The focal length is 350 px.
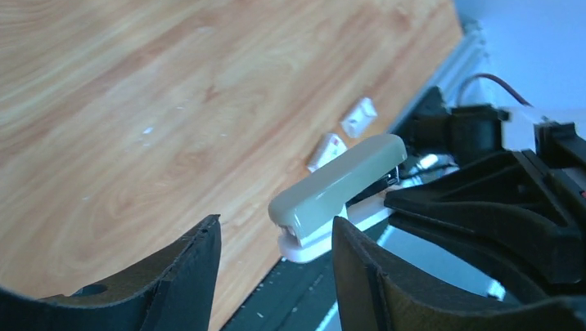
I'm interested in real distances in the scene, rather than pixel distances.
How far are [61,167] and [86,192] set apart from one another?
28 millimetres

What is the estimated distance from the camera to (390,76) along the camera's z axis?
551 mm

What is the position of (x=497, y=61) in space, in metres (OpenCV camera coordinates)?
(0.419, -0.213, 0.750)

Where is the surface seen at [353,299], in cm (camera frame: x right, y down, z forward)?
(1.8, 4.1, 10.7)

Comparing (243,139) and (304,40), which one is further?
(304,40)

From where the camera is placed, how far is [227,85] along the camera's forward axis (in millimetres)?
375

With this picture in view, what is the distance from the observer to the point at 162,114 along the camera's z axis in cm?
33.2

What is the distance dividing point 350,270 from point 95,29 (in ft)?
0.982

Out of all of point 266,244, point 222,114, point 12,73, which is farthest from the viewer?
point 266,244

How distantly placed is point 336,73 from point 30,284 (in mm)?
404

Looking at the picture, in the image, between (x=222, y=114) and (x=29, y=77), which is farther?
(x=222, y=114)

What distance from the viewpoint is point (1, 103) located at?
255 mm

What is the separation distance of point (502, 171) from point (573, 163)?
3.5 centimetres

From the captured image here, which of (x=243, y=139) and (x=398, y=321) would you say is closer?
(x=398, y=321)

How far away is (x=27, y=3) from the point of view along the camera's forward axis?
26.4 centimetres

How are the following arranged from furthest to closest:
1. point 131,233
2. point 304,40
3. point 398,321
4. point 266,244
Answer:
point 304,40
point 266,244
point 131,233
point 398,321

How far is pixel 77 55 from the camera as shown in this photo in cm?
28.6

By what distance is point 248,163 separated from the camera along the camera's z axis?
15.51 inches

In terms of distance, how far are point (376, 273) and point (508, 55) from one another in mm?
799

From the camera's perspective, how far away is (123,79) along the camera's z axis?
0.309m

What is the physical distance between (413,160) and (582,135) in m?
0.216

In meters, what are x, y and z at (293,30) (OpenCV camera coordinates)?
(0.000, -0.161, 0.430)

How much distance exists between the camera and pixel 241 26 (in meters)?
0.383
